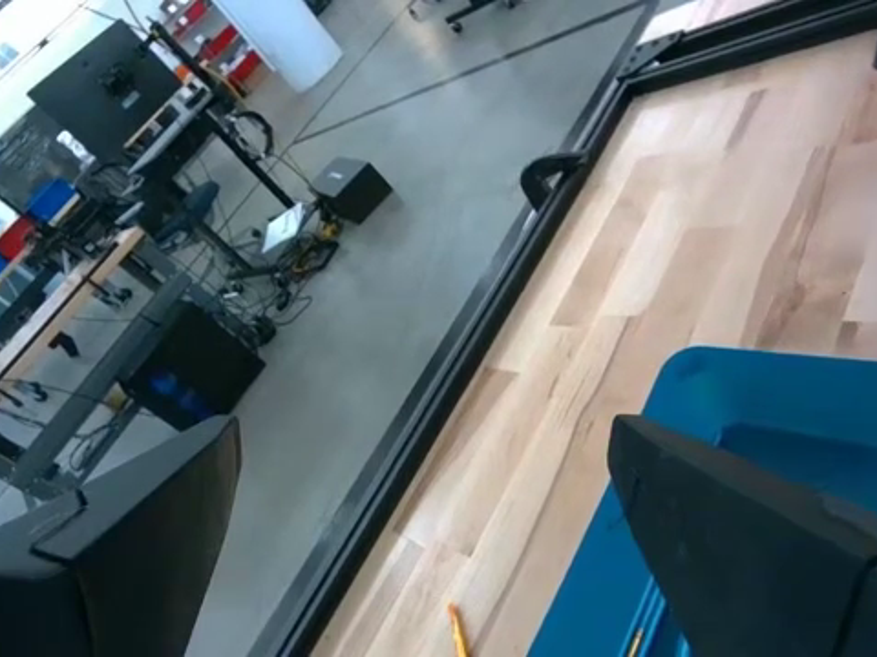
I need to know whether the blue bin at (835, 420) is less than 67 cm from the hand's fingertips.
yep

